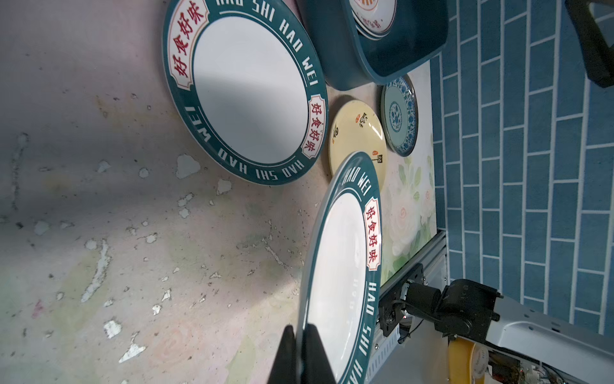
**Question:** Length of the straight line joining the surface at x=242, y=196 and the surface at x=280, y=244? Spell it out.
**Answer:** seven centimetres

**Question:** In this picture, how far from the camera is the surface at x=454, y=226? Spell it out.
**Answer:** sixty-five centimetres

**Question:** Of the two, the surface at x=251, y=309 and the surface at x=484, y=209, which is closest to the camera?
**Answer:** the surface at x=251, y=309

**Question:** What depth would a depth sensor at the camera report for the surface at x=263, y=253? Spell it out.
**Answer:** twenty-four centimetres

